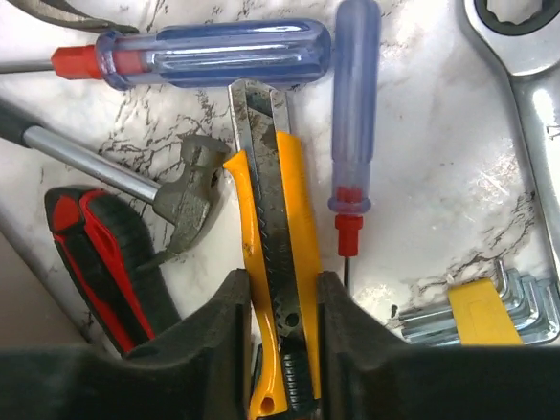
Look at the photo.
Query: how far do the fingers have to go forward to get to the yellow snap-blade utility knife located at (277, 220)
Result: 12 millimeters.
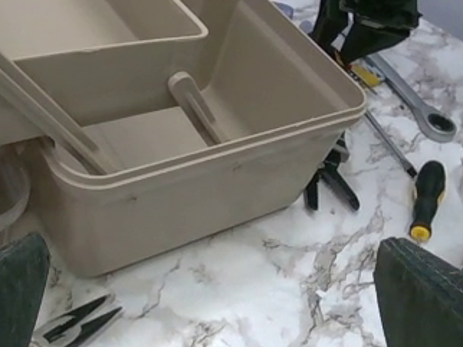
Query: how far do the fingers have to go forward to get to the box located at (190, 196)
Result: 123 millimeters.
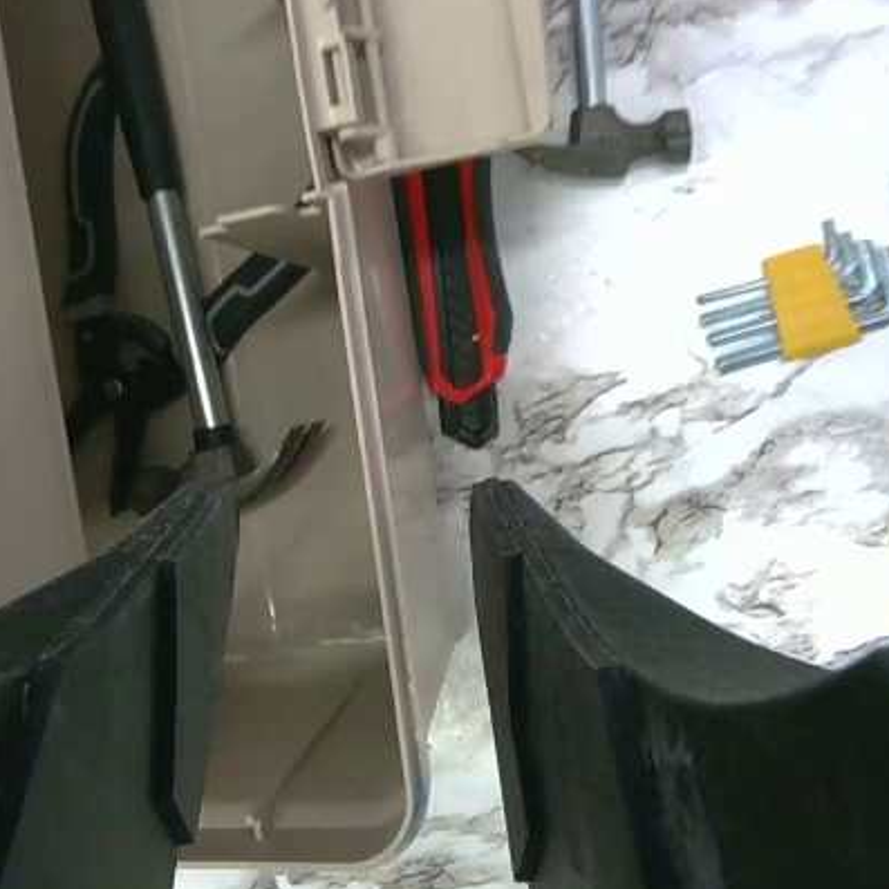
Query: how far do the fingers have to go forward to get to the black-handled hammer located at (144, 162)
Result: 193 millimeters.
